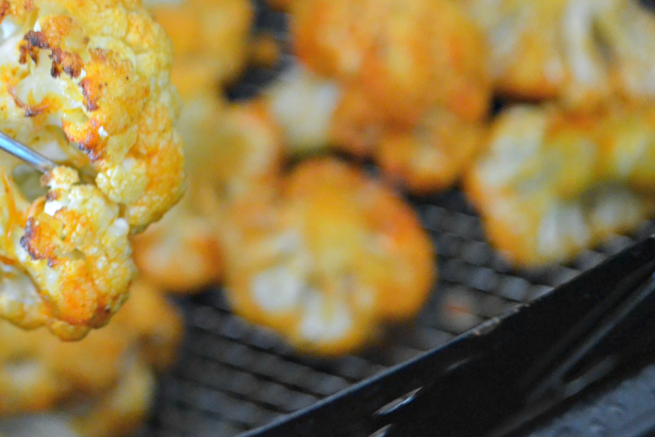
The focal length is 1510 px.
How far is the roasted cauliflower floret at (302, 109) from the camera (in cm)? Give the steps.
Edge pixels: (300, 64), (300, 155)
Real size ~ 1.9 cm
Size in the image = 155 - 64 = 91 px
Depth = focal length * real size / size in the image = 1510 * 1.9 / 91 = 31.5 cm
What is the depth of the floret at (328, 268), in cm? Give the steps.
Edge pixels: (223, 256), (434, 256)
Real size ~ 4.0 cm
Size in the image = 434 - 223 = 211 px
Depth = focal length * real size / size in the image = 1510 * 4.0 / 211 = 28.6 cm
